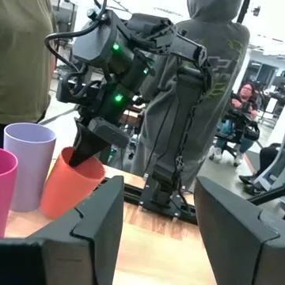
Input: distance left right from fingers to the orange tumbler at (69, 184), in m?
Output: Roughly 0.114 m to the left.
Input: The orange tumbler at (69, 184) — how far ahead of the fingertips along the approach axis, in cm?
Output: Around 23.5 cm to go.
